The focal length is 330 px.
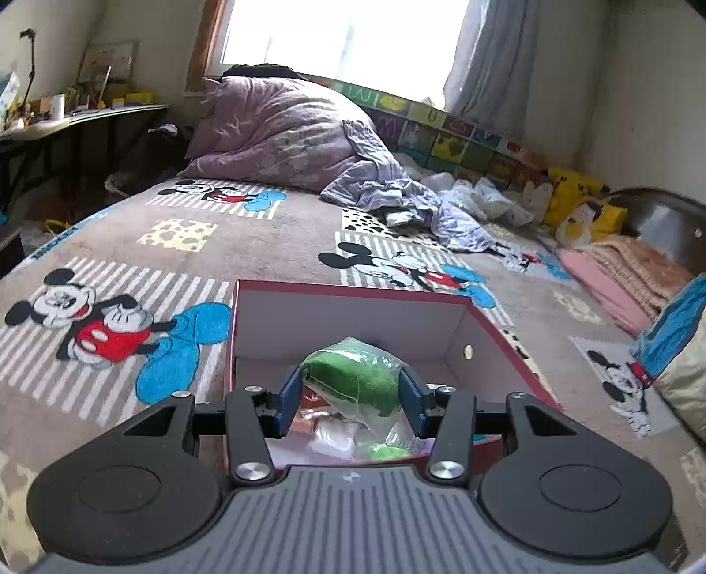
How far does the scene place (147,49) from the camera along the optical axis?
110.9 cm

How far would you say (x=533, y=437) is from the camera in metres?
0.065

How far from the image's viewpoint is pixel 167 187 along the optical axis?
0.826 meters

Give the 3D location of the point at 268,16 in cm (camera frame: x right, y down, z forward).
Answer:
(-40.9, -139.2, 118.0)

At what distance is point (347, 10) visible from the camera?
3.907ft

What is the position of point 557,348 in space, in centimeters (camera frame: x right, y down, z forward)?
(40.6, 10.6, 55.0)

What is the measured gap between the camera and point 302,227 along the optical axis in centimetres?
75.0

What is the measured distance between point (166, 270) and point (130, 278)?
0.064 m

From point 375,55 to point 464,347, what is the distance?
1542 millimetres

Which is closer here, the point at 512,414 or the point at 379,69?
the point at 512,414

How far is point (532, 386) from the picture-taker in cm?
28.0

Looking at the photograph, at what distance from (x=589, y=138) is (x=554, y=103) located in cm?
34.3

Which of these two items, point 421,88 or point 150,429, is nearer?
point 150,429

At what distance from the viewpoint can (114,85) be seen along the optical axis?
110.1 centimetres

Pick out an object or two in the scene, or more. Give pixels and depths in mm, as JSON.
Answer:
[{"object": "squishy green clay bag", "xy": [353, 382], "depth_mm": 141}, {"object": "pink box", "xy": [348, 289], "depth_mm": 348}]

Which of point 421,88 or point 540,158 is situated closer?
point 421,88

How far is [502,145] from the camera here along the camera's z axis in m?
1.496

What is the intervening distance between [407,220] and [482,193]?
27.98 inches
